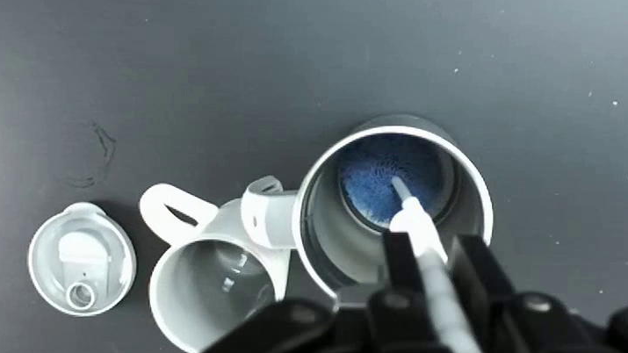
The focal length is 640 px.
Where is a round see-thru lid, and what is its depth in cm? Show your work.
Pixel: (83, 258)
Endpoints: (43, 224), (119, 300)
Size in the image = sqrt((119 - 43)^2 + (300 - 224)^2) = 107 px
Real size ≈ 8.7 cm
Depth = focal length * real size / size in the image = 640 * 8.7 / 107 = 52.0 cm
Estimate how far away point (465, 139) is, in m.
0.496
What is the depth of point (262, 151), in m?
0.509
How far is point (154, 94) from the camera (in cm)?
50.3
